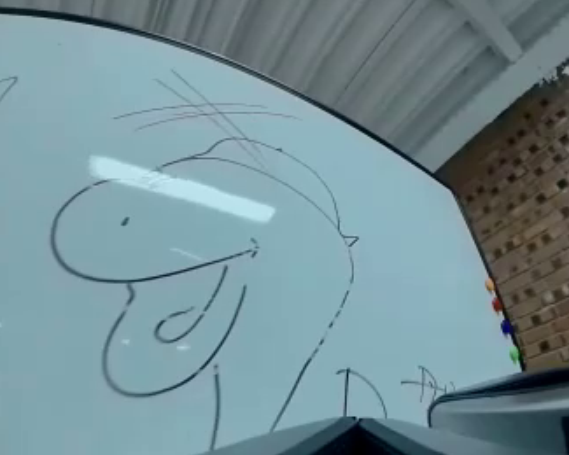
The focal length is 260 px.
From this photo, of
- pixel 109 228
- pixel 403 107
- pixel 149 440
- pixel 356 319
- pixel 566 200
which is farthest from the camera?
pixel 403 107

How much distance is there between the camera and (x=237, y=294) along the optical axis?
0.190 meters

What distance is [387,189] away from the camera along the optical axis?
1.335 ft

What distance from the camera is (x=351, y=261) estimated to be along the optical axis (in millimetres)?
266

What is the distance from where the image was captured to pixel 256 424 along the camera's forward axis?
139 millimetres

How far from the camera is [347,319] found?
22.0 centimetres

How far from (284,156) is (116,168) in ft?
0.579

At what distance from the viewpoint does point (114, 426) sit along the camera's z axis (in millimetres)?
111

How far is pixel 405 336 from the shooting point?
0.238 metres

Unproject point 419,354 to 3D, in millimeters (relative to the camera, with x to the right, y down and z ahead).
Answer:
(140, 132, 232)

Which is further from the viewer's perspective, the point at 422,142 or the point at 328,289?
the point at 422,142

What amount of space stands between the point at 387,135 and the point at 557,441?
199.1 centimetres

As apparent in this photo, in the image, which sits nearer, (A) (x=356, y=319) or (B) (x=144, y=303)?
(B) (x=144, y=303)

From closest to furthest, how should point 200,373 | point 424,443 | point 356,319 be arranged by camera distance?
point 424,443
point 200,373
point 356,319

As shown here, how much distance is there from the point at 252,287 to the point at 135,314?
8.3cm

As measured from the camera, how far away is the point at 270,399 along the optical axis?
153mm

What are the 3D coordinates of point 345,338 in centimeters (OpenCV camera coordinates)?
(5.0, 9.4, 20.6)

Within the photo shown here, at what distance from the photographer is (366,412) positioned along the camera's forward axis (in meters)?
0.170

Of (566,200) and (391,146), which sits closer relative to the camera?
(391,146)

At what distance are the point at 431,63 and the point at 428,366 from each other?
5.751 feet

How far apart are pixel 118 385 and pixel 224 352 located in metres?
0.067

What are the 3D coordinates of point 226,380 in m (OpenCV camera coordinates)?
(-0.040, 0.094, 0.150)

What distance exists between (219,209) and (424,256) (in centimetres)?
28.7
